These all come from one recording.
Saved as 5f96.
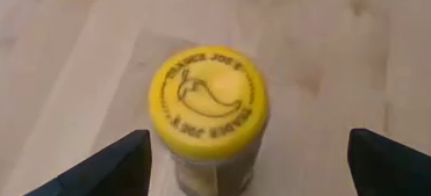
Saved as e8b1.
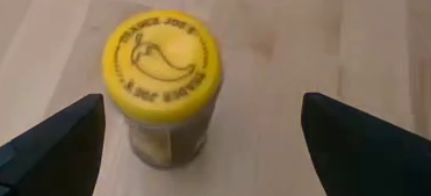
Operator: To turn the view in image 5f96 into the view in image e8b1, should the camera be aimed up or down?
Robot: Down
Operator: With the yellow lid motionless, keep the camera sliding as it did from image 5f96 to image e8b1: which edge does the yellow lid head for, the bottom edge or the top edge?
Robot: The top edge
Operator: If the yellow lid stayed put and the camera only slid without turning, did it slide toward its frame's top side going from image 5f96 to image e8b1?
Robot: No
